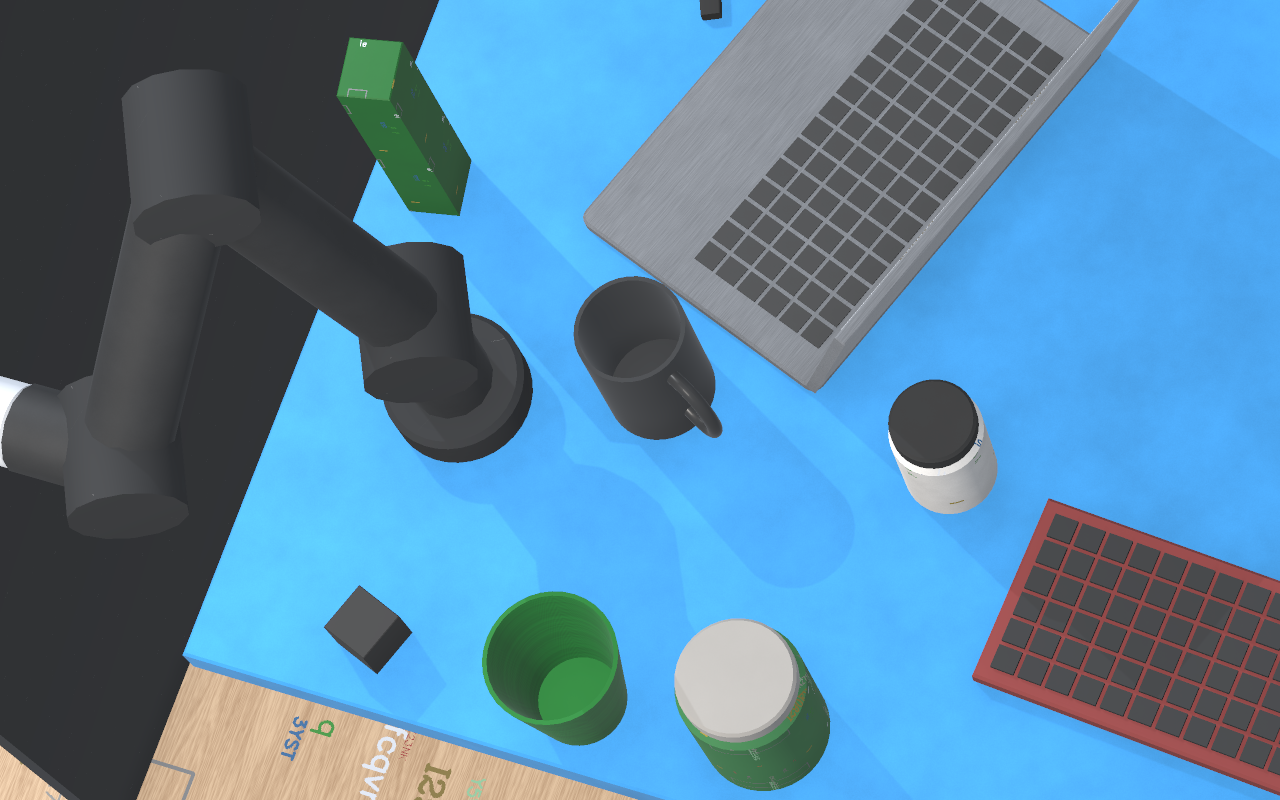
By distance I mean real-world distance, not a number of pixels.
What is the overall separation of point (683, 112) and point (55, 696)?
878mm

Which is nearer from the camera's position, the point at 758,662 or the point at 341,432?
the point at 758,662

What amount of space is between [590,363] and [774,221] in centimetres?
17.6

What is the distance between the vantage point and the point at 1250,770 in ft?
8.51

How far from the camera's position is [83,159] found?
10.467 ft

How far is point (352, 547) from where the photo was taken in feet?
9.13

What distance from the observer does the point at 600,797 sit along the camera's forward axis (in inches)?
138.96

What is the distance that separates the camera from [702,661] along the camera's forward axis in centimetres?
257.6

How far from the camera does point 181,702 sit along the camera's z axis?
363.7cm

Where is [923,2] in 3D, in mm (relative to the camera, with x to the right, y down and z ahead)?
(195, -273, 2829)

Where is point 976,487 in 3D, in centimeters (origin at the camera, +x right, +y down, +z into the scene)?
(21.9, 5.7, 267.4)

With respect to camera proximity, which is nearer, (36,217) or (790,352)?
(790,352)

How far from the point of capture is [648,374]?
2.67 meters

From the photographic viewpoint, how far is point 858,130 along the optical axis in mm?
2805

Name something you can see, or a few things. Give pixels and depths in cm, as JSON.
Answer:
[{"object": "jar", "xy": [751, 704], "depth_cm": 256.0}, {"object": "cup", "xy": [557, 667], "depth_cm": 272.0}]

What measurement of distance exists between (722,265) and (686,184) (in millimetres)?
67

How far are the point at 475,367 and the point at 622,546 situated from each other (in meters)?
0.17

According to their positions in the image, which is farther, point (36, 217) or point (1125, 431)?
point (36, 217)
